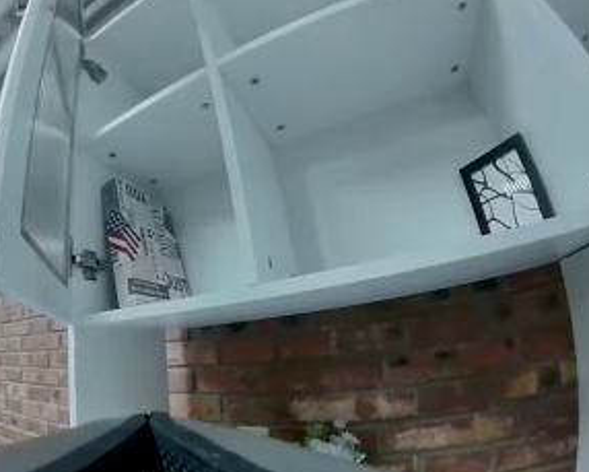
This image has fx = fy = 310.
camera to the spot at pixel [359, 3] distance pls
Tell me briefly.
Looks like 36.6 cm.

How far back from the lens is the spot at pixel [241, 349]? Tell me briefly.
59.1 cm, roughly.

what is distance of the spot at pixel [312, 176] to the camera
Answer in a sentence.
The spot at pixel [312, 176] sits about 58.3 cm away.

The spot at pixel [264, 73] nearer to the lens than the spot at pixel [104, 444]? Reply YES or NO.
NO

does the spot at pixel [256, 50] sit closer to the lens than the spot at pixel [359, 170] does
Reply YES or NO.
YES

